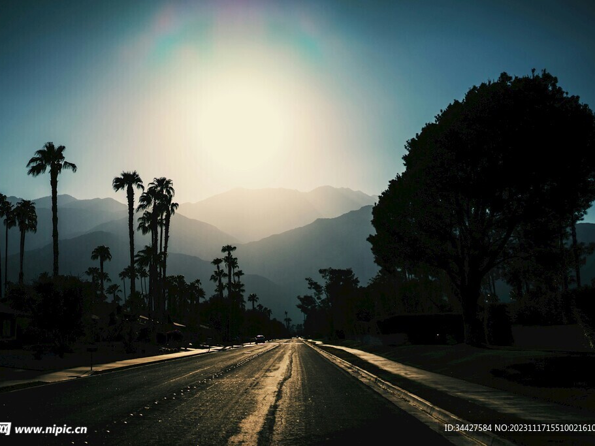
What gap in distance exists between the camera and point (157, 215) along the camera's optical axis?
224 feet

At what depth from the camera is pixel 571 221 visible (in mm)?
33653

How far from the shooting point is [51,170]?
163 feet

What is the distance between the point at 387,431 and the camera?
10.4 meters

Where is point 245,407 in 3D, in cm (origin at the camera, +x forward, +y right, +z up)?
(1363, -137, -491)

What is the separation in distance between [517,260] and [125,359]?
29.5 m

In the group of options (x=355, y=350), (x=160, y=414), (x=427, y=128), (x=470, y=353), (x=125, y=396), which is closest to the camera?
(x=160, y=414)

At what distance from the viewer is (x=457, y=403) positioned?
13636mm

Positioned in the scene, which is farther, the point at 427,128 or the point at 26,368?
the point at 427,128

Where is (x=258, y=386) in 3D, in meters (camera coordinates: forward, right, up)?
(19.40, -1.48, -6.17)

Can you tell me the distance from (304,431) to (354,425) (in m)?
1.34

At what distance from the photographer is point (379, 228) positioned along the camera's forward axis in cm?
3557

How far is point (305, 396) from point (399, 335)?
35.4m

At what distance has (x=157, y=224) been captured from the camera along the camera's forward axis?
71986 millimetres

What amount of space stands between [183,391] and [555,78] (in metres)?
25.5

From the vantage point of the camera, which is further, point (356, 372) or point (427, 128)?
point (427, 128)

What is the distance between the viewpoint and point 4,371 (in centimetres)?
2506

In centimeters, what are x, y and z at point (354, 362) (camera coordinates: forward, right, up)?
(3380, 371, -911)

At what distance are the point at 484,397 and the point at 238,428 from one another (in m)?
7.67

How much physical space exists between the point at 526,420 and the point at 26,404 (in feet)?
42.2

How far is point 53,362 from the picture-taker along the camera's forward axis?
3215 centimetres

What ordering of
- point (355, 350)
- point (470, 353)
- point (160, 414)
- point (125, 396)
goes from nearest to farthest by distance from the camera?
point (160, 414) < point (125, 396) < point (470, 353) < point (355, 350)

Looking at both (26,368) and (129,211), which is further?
(129,211)
